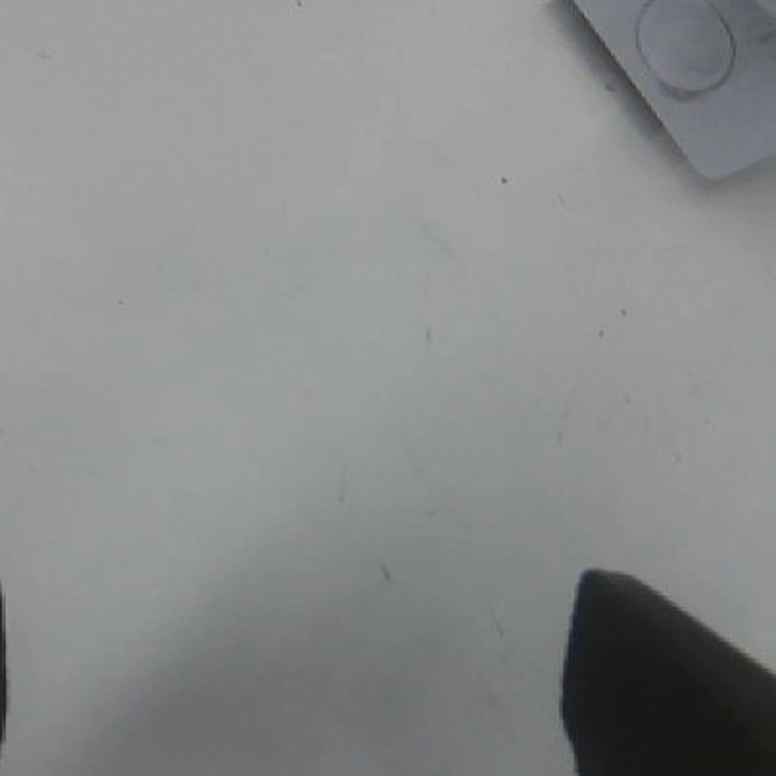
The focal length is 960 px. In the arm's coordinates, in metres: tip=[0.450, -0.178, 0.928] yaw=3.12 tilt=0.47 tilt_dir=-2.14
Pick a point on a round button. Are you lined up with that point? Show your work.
Round button: pixel (686, 47)
Going straight down, the gripper lands at: (118, 514)
Offset right in the image: about 0.174 m
Offset up in the image: about 0.152 m
Image right, in the arm's axes = (cos(yaw), sin(yaw)) = (cos(3.12), sin(3.12)) = (-1.000, 0.022)
Image up, in the arm's axes = (-sin(yaw), cos(yaw)) = (-0.022, -1.000)
Move = offset right * image right + offset up * image up = 0.174 * (-1.000, 0.022) + 0.152 * (-0.022, -1.000) = (-0.177, -0.148) m
Goal = tip + move = (0.450, -0.178) + (-0.177, -0.148) = (0.273, -0.326) m
Length of the move = sqrt((-0.177)^2 + (-0.148)^2) = 0.231 m
Lined up (within 0.02 m)? 0.231 >= 0.02, so no
